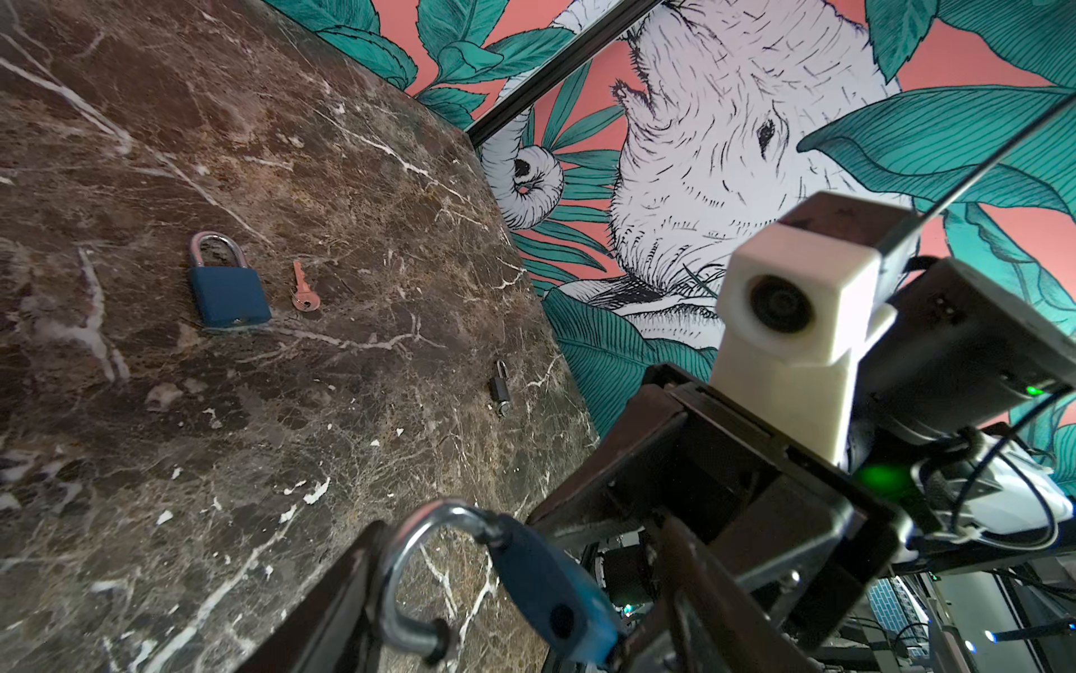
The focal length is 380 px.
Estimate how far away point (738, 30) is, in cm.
65.6
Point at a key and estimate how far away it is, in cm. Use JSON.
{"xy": [304, 300], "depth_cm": 30.0}
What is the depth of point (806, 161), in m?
0.636
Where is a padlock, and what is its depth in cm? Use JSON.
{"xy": [230, 295], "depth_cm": 24.6}
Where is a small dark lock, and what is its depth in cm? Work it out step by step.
Pixel: (499, 384)
Opposite edges: (496, 362), (503, 416)
Size in pixels = sqrt((503 - 496)^2 + (416 - 362)^2) = 54 px
True size: about 7.5 cm
Distance from the camera = focal length * true size / size in pixels = 380 * 7.5 / 54 = 52.8 cm
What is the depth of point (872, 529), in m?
0.125
